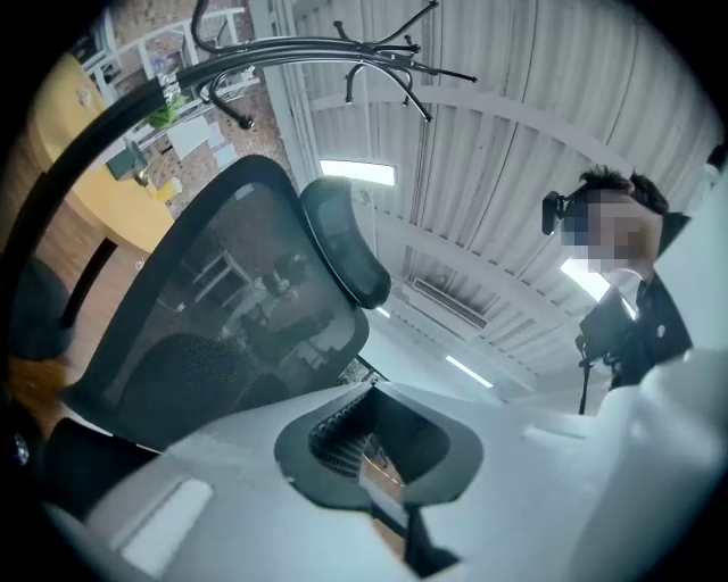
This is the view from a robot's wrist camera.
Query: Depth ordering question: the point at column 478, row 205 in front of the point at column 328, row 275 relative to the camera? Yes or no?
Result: no
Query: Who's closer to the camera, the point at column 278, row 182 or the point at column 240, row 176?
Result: the point at column 240, row 176
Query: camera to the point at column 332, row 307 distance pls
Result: 39.3 centimetres
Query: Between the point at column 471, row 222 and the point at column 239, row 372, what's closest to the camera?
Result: the point at column 239, row 372
